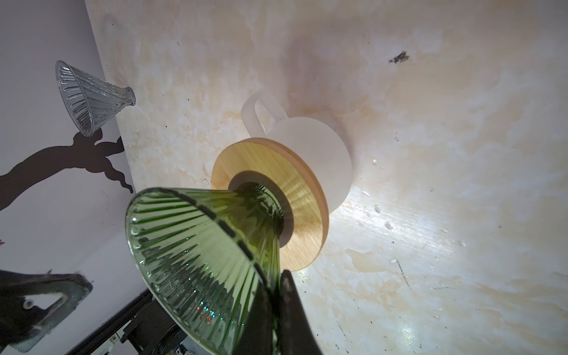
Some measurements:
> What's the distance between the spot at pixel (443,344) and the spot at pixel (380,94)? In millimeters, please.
248 millimeters.
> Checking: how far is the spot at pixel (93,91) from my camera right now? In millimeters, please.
309 millimeters.
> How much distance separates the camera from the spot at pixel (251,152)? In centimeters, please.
13.3 centimeters.
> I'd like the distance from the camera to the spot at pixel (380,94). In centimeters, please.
16.7 centimeters.
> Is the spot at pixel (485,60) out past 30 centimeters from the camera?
No.
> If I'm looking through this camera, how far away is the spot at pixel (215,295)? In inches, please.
5.0 inches.
